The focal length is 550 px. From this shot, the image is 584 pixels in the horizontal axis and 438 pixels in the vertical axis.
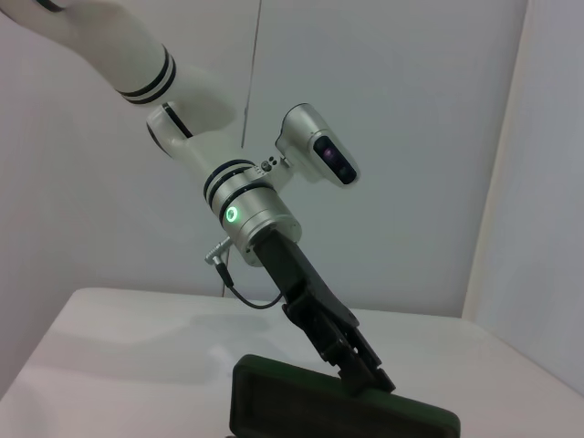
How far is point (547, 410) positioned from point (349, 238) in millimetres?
329

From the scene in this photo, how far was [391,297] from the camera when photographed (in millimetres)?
823

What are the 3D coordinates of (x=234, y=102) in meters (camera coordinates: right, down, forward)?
(-0.084, -0.155, 0.724)

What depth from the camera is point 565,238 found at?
0.67 metres

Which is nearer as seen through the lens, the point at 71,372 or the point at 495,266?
the point at 71,372

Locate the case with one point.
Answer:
[301,401]

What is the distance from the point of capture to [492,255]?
0.80m

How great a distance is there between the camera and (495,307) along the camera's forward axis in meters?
0.79

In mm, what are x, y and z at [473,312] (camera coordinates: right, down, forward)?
(262, 138, 833)

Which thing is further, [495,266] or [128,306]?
[495,266]

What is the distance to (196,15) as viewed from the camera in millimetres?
694

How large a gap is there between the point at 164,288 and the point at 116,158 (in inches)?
7.25

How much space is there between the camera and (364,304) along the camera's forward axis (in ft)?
2.68

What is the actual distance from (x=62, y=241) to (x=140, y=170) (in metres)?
0.13

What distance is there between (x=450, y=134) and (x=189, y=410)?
53.0cm

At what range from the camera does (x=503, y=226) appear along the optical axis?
30.95 inches

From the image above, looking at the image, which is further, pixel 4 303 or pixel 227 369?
pixel 4 303

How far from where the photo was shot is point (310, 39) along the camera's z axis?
0.73m
